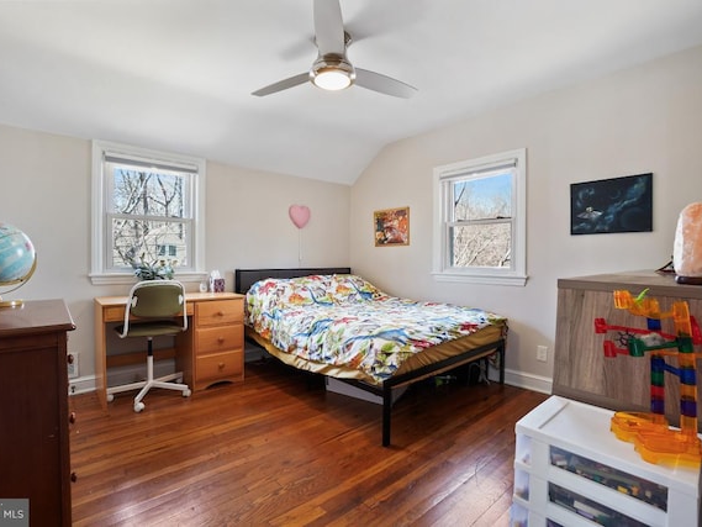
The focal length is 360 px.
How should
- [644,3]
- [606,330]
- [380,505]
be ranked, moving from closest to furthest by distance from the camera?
[606,330]
[380,505]
[644,3]

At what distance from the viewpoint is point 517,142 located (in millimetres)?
3075

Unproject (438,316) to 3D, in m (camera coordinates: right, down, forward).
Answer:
(0.69, 0.42, 2.91)

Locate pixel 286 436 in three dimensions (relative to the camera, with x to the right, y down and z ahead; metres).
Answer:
(-0.40, 1.05, 2.21)

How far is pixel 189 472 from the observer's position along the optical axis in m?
1.82

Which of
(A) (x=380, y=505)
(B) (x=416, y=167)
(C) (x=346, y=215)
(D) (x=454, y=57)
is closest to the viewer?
(A) (x=380, y=505)

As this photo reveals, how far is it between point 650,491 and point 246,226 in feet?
11.4

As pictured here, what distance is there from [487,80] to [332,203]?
2.22m

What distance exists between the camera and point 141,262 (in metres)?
3.15

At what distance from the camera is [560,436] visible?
111 centimetres

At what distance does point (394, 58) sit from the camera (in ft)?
7.73

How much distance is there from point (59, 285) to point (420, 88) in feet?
10.3

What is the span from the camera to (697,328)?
1042 millimetres

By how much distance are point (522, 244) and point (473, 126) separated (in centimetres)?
117

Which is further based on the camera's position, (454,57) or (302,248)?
(302,248)

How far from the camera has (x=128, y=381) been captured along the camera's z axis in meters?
2.99

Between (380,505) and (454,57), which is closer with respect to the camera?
(380,505)

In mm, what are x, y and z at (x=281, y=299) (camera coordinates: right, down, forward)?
(-629, 322, 3258)

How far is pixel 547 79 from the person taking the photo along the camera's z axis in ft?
8.90

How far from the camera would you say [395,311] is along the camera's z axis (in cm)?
318

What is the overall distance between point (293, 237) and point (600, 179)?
284cm

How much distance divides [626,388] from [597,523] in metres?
0.43

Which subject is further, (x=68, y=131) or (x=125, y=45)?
(x=68, y=131)
